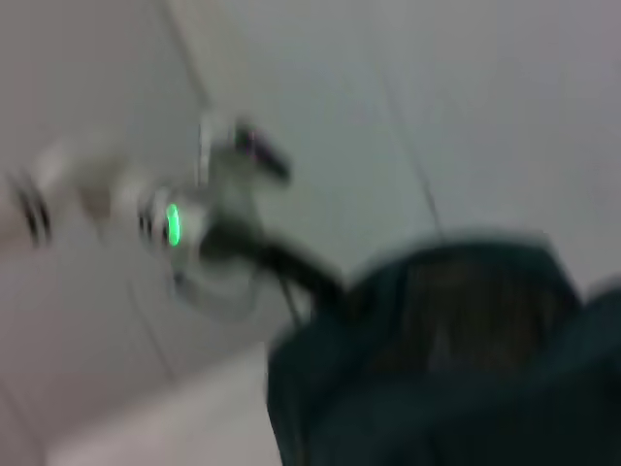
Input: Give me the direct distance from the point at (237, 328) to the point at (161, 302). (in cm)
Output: about 20 cm
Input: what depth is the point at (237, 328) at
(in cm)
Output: about 152 cm
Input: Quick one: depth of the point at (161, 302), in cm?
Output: about 148 cm
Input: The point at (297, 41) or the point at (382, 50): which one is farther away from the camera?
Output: the point at (297, 41)
